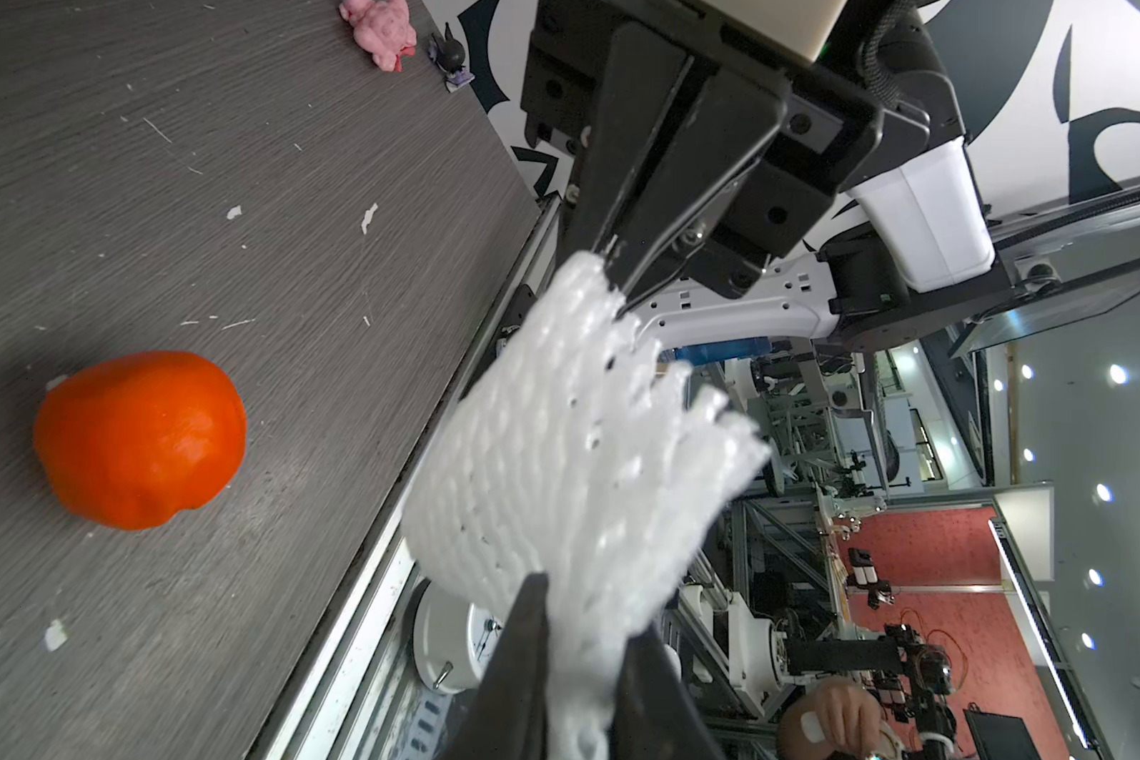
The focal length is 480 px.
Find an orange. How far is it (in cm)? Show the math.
Location: (140, 428)
Edge pixels: (109, 361), (177, 511)
Size in the image = sqrt((177 - 109)**2 + (511 - 361)**2) = 165 px
Real size ~ 6.8 cm
Depth = focal length * real size / size in the image = 480 * 6.8 / 165 = 19.8 cm
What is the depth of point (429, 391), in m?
0.440
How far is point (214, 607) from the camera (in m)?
0.266
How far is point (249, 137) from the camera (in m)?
0.345
